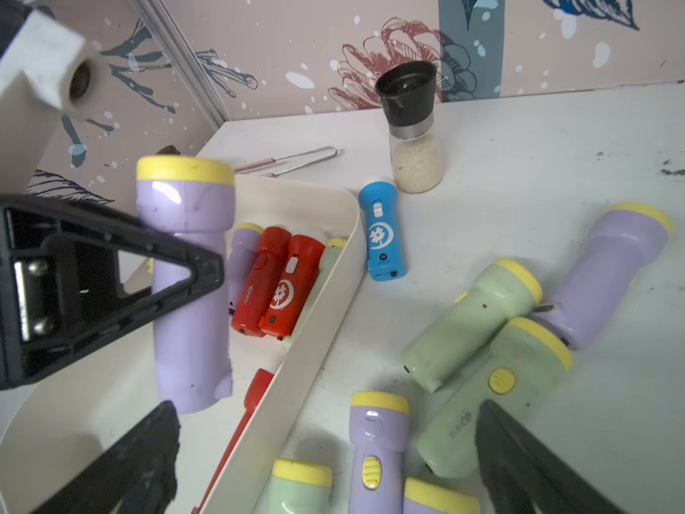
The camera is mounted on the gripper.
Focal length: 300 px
### Which edge of the image, left or right, is the blue torch seen at (381, 234) closer to than the gripper is?
right

### If one sentence says the pale green torch seen at (521, 351) is not left of centre and another says the pale green torch seen at (521, 351) is not right of centre, which sentence is wrong, the first or the second?
the second

### Shifting the gripper to the camera's right: is that moving closer to the lilac torch seen at (193, 346)?
no

### With focus locked on the blue torch seen at (381, 234), does the lilac torch seen at (193, 346) sit behind the focus or in front of the focus?
in front of the focus

### Which way, left or right, should the view swing so the shot moves off the pale green torch seen at (521, 351) and onto the blue torch seen at (381, 234)?
left

### If they were matching objects, which would take up more pixels in this wrist-camera shot, the blue torch seen at (381, 234) or the lilac torch seen at (193, 346)?
the lilac torch

